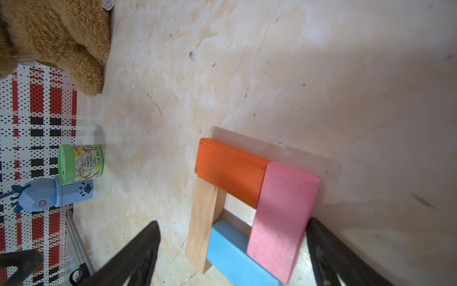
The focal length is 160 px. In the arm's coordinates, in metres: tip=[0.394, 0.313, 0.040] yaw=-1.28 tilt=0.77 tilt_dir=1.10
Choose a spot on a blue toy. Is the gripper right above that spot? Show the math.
Blue toy: pixel (56, 196)
Where the gripper would land: (254, 214)
Gap right in the image: about -0.400 m
Gap up in the image: about -0.045 m (measured in the arm's xy plane; from this camera angle, the point appears above the landing spot)
Image right, in the arm's axes = (cos(yaw), sin(yaw)) = (cos(-1.28), sin(-1.28)) = (0.287, -0.958)
Image up, in the arm's axes = (-sin(yaw), cos(yaw)) = (0.958, 0.287)
Move = gap right * image right + gap up * image up = -0.400 * (0.287, -0.958) + (-0.045) * (0.958, 0.287) = (-0.158, 0.370) m
Target = tip + move = (0.394, 0.313) + (-0.158, 0.370) = (0.236, 0.683) m
Length of the move = sqrt((-0.158)^2 + 0.370^2) = 0.402 m
Lined up (within 0.02 m)? 0.402 >= 0.02, so no
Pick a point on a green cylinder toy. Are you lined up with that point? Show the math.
Green cylinder toy: pixel (80, 165)
Where the gripper would land: (254, 214)
Gap right in the image: about -0.322 m
Gap up in the image: about 0.015 m
Image right, in the arm's axes = (cos(yaw), sin(yaw)) = (cos(-1.28), sin(-1.28)) = (0.287, -0.958)
Image up, in the arm's axes = (-sin(yaw), cos(yaw)) = (0.958, 0.287)
Move = gap right * image right + gap up * image up = -0.322 * (0.287, -0.958) + 0.015 * (0.958, 0.287) = (-0.078, 0.313) m
Target = tip + move = (0.394, 0.313) + (-0.078, 0.313) = (0.316, 0.626) m
Length of the move = sqrt((-0.078)^2 + 0.313^2) = 0.323 m
Lined up (within 0.02 m)? 0.323 >= 0.02, so no
